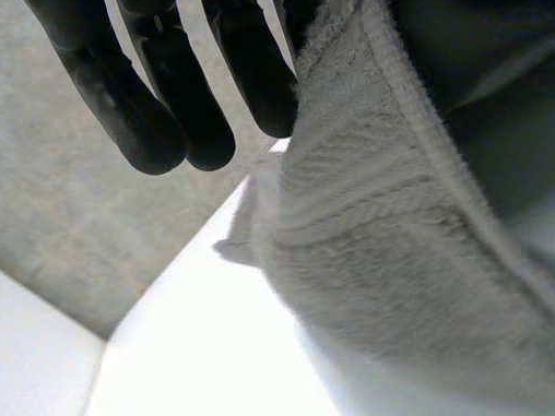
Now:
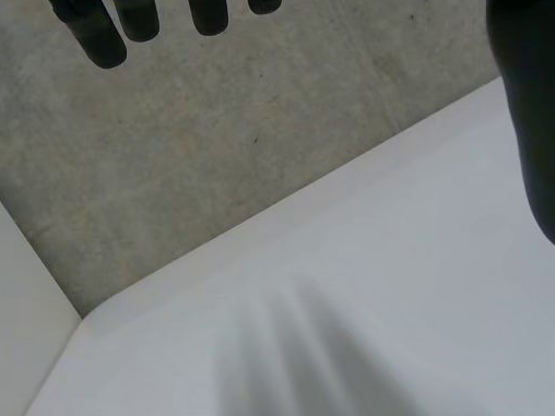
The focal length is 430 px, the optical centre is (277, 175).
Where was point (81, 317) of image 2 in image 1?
[105, 339]
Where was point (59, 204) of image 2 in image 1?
[42, 240]
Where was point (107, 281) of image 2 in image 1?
[119, 298]
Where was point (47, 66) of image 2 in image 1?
out of view
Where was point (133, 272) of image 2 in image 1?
[141, 280]
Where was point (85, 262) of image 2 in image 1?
[90, 287]
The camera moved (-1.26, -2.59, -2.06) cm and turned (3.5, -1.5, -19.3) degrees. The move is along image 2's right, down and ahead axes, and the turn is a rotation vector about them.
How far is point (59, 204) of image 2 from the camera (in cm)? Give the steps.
In image 1: (42, 240)
Lens distortion: small
Without the rotation = (42, 240) rotated by (-3.5, 1.5, 19.3) degrees = (43, 186)
Shift in y = 186 - 204 = -18 px
Pixels from centre = 186 - 175 = 11 px
Depth = (focal length * move down - pixels from centre * move ahead) / shift = (430 * (-2.59) - 11 * (-2.06)) / (-18) = (-1113.7 - (-22.66)) / (-18) = -1091.04 / (-18) = 60.6 cm
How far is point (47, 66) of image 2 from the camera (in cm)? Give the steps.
In image 1: out of view, so can't triangulate
Estimated depth ~ 58.7 cm
